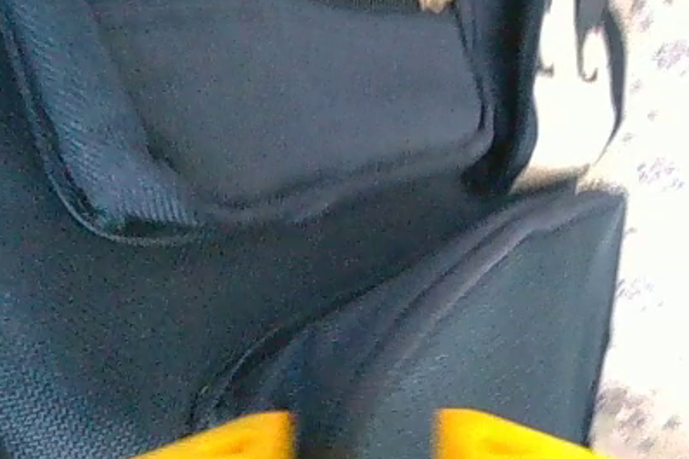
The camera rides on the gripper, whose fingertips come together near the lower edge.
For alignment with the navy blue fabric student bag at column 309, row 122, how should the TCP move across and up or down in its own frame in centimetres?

Left 1.0 centimeters; up 2.7 centimeters.

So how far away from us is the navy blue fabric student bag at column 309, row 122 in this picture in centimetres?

Around 13.2 centimeters.

